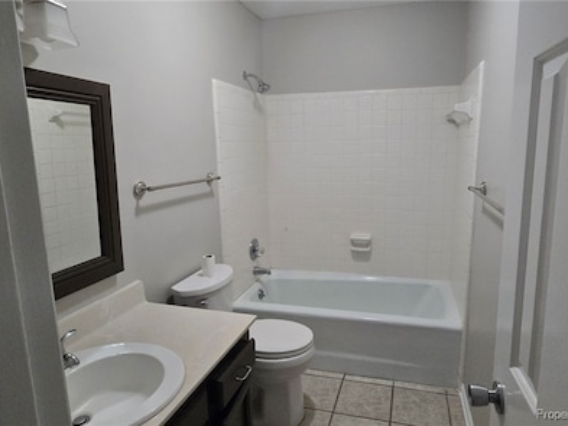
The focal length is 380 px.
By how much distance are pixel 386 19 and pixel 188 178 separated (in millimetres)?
1872

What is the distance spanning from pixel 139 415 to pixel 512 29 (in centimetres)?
175

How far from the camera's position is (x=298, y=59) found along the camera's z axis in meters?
3.03

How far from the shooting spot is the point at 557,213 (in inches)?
21.1

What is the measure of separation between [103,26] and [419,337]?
2.29 metres

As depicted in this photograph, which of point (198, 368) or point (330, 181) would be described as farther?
point (330, 181)

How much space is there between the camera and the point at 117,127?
168cm

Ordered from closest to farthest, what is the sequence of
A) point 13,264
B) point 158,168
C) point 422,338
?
point 13,264, point 158,168, point 422,338

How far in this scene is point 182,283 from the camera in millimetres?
2034

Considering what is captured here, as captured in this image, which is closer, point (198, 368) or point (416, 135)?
point (198, 368)

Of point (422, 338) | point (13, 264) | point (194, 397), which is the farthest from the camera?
point (422, 338)

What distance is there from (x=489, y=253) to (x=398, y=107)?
60.8 inches

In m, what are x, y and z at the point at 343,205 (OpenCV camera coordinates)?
(0.50, -0.06, 3.11)

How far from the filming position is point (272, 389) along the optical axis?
201 centimetres

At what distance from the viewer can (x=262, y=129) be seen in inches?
122

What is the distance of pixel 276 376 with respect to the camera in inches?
75.4

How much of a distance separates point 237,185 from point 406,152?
4.25 feet

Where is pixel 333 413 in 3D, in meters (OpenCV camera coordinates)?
(0.29, 1.14, 2.15)

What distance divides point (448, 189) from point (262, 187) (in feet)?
4.78

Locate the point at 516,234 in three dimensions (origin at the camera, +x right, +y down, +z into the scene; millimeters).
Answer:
(473, 44, 738)

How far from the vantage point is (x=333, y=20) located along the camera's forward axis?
2880 millimetres

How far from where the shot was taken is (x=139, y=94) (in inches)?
70.7

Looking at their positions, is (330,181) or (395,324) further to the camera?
(330,181)
